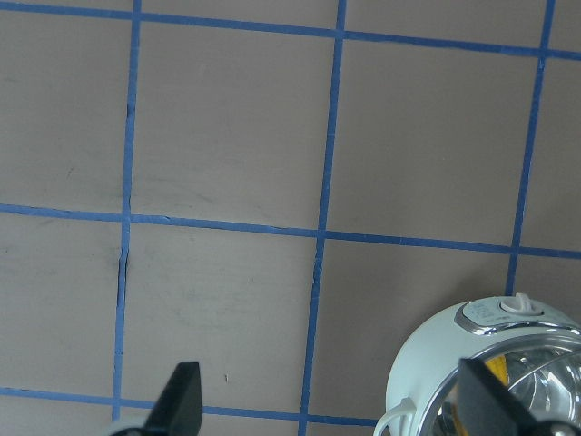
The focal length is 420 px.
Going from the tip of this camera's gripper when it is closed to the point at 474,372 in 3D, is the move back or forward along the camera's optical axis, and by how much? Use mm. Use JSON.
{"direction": "back", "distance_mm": 28}

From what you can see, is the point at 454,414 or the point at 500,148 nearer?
the point at 454,414

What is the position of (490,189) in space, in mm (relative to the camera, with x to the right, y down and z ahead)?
(239, -34, 512)

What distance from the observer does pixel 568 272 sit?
1.710 ft

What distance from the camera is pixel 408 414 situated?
418mm

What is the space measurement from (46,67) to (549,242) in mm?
646

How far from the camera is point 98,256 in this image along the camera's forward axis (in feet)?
1.707

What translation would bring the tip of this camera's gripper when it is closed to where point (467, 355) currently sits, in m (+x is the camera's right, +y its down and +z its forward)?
(0.153, 0.074, 0.241)

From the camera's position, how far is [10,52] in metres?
0.496

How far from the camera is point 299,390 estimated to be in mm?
536

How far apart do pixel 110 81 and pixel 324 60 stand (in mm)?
256

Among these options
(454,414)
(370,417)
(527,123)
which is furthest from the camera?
(370,417)

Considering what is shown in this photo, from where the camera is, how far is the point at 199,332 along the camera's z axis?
530 millimetres

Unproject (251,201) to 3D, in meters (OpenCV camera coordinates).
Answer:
(-0.053, -0.020, 0.514)

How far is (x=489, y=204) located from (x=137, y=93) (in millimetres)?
447

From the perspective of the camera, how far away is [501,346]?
397 millimetres

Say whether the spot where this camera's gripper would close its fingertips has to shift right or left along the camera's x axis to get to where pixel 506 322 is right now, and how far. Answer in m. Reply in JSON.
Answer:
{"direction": "right", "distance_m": 0.198}

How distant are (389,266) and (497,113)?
8.85 inches

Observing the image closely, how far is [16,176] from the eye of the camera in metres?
0.510

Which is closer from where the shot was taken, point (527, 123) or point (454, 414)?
point (454, 414)

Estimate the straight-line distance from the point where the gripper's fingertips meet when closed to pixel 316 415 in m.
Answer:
0.427

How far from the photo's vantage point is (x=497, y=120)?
1.655 ft

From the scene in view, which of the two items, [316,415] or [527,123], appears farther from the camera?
[316,415]

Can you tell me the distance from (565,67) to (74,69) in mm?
584

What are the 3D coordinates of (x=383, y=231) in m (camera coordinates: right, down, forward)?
(0.110, 0.017, 0.517)

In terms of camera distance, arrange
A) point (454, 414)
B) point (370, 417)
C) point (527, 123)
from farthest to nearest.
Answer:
point (370, 417) > point (527, 123) > point (454, 414)

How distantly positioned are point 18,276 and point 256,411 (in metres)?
0.344
